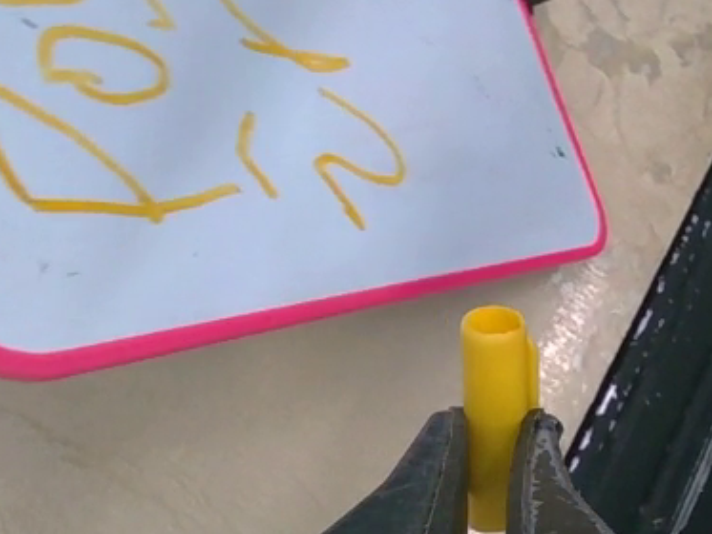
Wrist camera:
[request] the camera and the point at (x=113, y=159) less than 19 in apart?
A: No B: Yes
[reply] B
[request] How much distance separates the camera from the point at (x=648, y=84)?
A: 33.0 in B: 62.4 in C: 17.4 in
[reply] C
[request] Estimate the distance that separates the point at (x=678, y=466) and the point at (x=165, y=397).
A: 18.3 in B: 9.4 in
[reply] B
[request] How far back from the lens is the point at (x=300, y=142)?
A: 3.5 in B: 2.0 in C: 10.7 in D: 6.1 in
[reply] C
